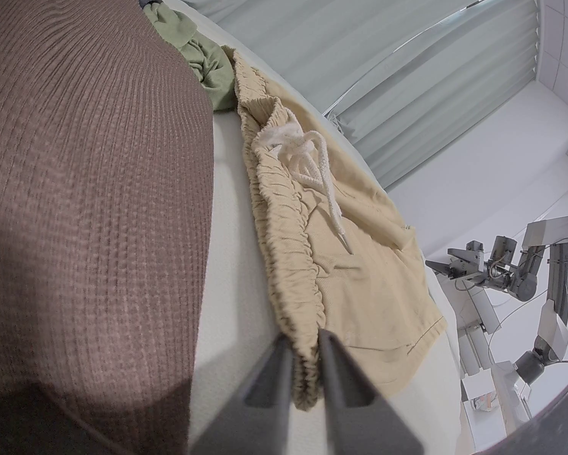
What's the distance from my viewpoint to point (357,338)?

about 0.101 meters

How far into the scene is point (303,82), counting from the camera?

about 1.027 meters

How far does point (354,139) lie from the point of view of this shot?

about 1.473 meters

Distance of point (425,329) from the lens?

about 0.177 meters

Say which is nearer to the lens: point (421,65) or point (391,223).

point (391,223)

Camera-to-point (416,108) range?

about 1.265 meters

